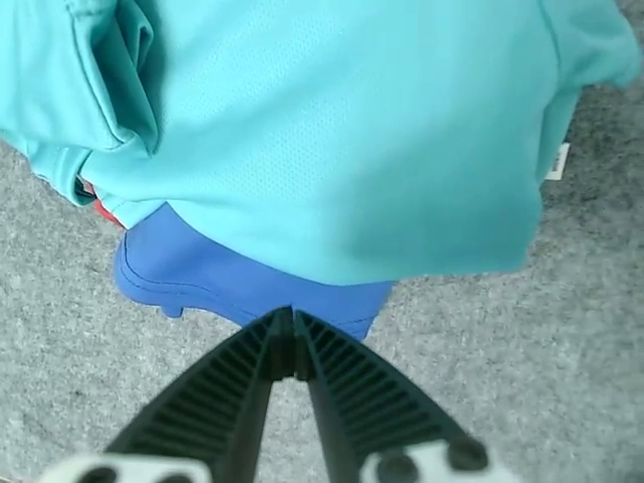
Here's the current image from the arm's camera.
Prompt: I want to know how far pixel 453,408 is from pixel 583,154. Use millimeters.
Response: 139 mm

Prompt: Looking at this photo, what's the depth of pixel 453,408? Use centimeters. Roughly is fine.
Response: 24 cm

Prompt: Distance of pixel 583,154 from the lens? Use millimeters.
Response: 209 mm

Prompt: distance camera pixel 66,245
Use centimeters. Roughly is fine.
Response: 28 cm

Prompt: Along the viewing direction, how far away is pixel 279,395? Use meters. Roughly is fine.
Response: 0.26 m

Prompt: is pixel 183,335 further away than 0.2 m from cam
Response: yep

